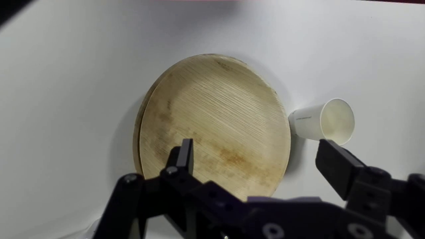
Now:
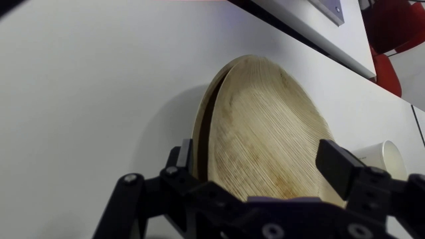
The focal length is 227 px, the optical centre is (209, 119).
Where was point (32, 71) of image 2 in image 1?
[28, 122]
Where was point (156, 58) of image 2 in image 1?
[108, 80]
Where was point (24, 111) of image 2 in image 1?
[33, 149]
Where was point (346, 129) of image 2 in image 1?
[322, 75]
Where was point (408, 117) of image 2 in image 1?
out of view
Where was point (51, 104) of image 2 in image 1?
[47, 139]
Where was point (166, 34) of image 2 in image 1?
[112, 53]
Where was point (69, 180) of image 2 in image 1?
[72, 180]
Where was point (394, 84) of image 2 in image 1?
out of view
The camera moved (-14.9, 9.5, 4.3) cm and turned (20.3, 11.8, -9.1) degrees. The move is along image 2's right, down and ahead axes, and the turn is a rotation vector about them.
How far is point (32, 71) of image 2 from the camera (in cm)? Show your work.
Same point in image 1: (28, 122)
Lens distortion: small
Corrected for the turn = (28, 122) rotated by (-20.3, -11.8, 9.1) degrees = (-83, 174)
Disparity in x = -83 - 32 = -115 px
Pixels from centre = -83 - 209 = -292 px
Depth = (focal length * move right - pixels from centre * move ahead) / disparity = (227 * (-14.9) - (-292) * 4.3) / (-115) = (-3382.3 - (-1255.6)) / (-115) = -2126.7 / (-115) = 18.5 cm
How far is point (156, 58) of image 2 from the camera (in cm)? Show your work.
Same point in image 1: (108, 80)
Lens distortion: small
Corrected for the turn = (108, 80) rotated by (-20.3, -11.8, 9.1) degrees = (49, 140)
Disparity in x = 49 - 156 = -107 px
Pixels from centre = 49 - 209 = -160 px
Depth = (focal length * move right - pixels from centre * move ahead) / disparity = (227 * (-14.9) - (-160) * 4.3) / (-107) = (-3382.3 - (-688)) / (-107) = -2694.3 / (-107) = 25.2 cm
